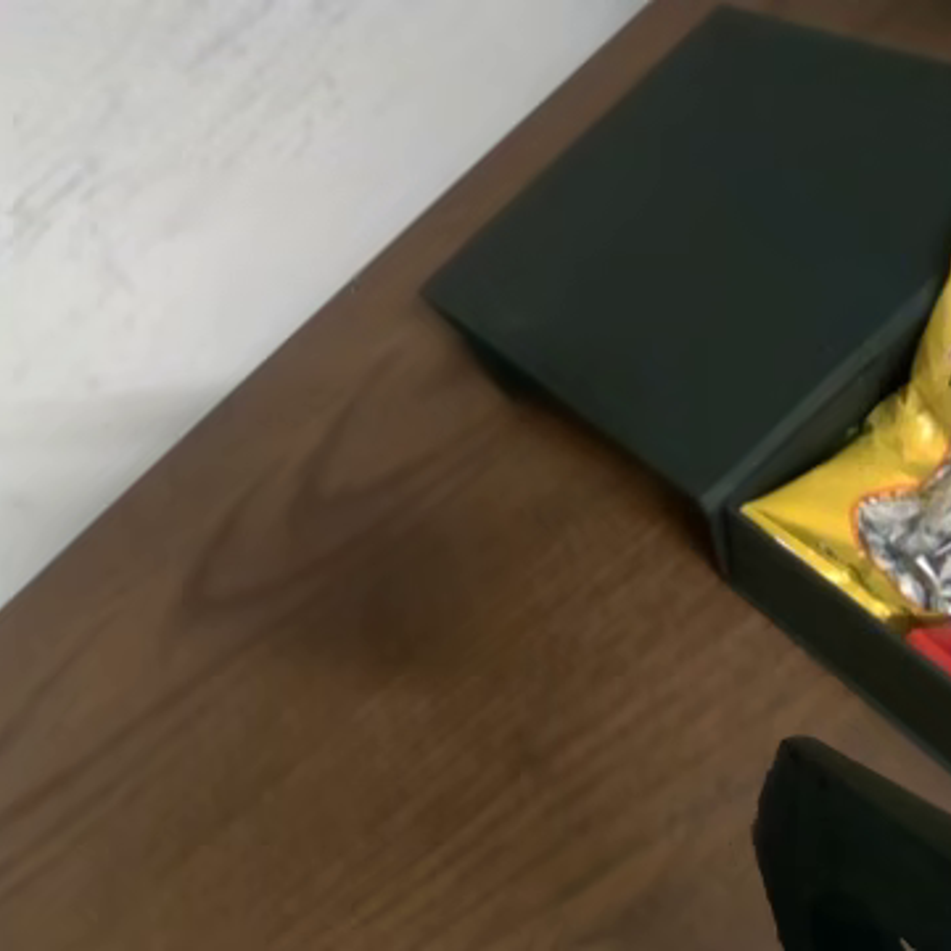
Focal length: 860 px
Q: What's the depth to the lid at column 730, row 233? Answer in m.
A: 0.338 m
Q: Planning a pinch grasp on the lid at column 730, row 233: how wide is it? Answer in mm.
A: 194 mm
